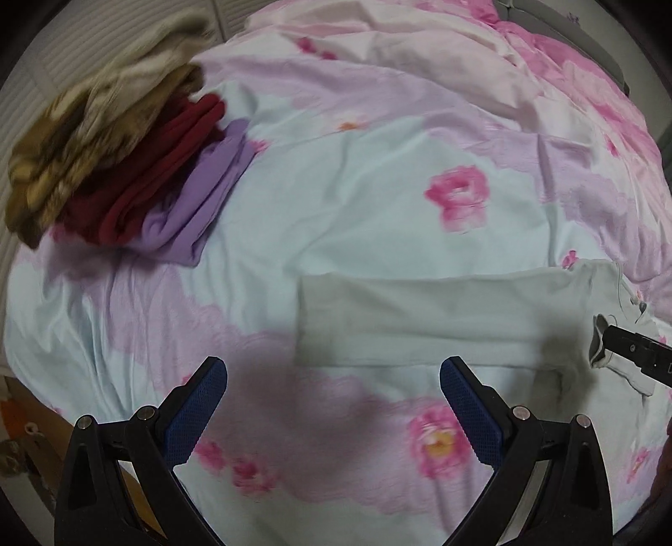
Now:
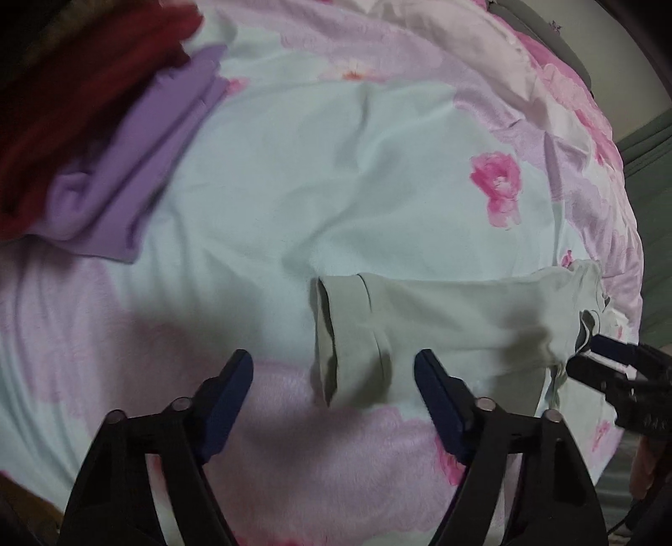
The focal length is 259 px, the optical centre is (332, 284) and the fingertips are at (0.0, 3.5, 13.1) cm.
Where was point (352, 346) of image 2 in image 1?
[317, 322]
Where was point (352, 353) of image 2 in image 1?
[317, 326]
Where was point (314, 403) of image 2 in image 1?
[294, 362]
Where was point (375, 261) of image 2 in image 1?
[343, 265]
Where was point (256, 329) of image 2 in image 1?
[263, 310]
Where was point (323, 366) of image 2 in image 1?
[299, 334]
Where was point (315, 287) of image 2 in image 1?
[299, 283]
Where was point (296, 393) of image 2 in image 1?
[285, 353]
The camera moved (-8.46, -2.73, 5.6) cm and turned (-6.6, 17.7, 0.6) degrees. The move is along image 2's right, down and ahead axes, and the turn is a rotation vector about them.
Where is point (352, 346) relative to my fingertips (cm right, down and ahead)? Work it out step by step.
Same point in image 1: (317, 322)
Lens distortion: small
With the camera's turn undone = (317, 322) rotated by (6.6, -17.7, -0.6) degrees = (233, 294)
Parallax in x = 233 - 352 = -119 px
Pixels from centre = 233 - 332 = -99 px
Depth = (focal length * move right - pixels from centre * move ahead) / parallax = (259 * (-8.46) - (-99) * 5.6) / (-119) = (-2191.14 - (-554.4)) / (-119) = -1636.74 / (-119) = 13.8 cm
Right of the camera = (x - centre x) * depth / focal length = (352 - 332) * 13.8 / 259 = 1.1 cm
Down from the camera = (y - centre y) * depth / focal length = (346 - 284) * 13.8 / 259 = 3.3 cm
From the fingertips = (right, down, depth) - fingertips = (1.1, 3.3, 13.8) - (0.0, 3.5, 13.1) = (1.1, -0.2, 0.7) cm
Would closing now pinch that exact spot? maybe
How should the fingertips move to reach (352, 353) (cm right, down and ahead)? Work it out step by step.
Same point in image 1: (317, 326)
Lens distortion: small
With the camera's turn undone = (317, 326) rotated by (6.6, -17.7, -0.6) degrees = (233, 298)
Parallax in x = 233 - 352 = -119 px
Pixels from centre = 233 - 332 = -99 px
Depth = (focal length * move right - pixels from centre * move ahead) / parallax = (259 * (-8.46) - (-99) * 5.6) / (-119) = (-2191.14 - (-554.4)) / (-119) = -1636.74 / (-119) = 13.8 cm
Right of the camera = (x - centre x) * depth / focal length = (352 - 332) * 13.8 / 259 = 1.1 cm
Down from the camera = (y - centre y) * depth / focal length = (353 - 284) * 13.8 / 259 = 3.7 cm
From the fingertips = (right, down, depth) - fingertips = (1.1, 3.7, 13.8) - (0.0, 3.5, 13.1) = (1.1, 0.2, 0.7) cm
Would closing now pinch that exact spot? maybe
